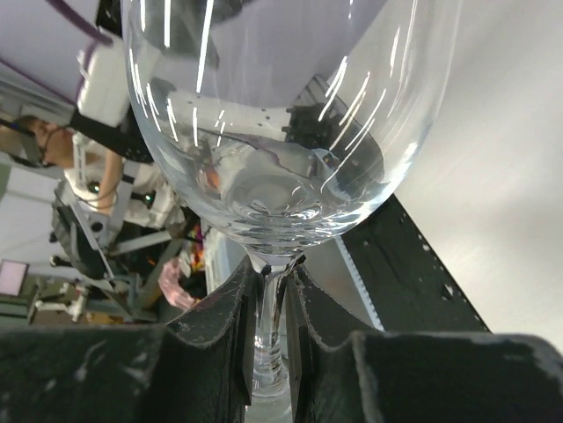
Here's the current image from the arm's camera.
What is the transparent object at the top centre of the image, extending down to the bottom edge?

A wine glass

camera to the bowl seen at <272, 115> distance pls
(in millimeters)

about 110 mm

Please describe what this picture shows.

A clear wine glass is held by its stem between two black gripper fingers beside a pale surface, with a cluttered room containing equipment and cables in the background.

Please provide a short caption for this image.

Gripper holding a clear wine glass

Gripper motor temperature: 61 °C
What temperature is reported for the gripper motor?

61 °C

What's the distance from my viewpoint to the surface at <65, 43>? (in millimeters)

about 637 mm

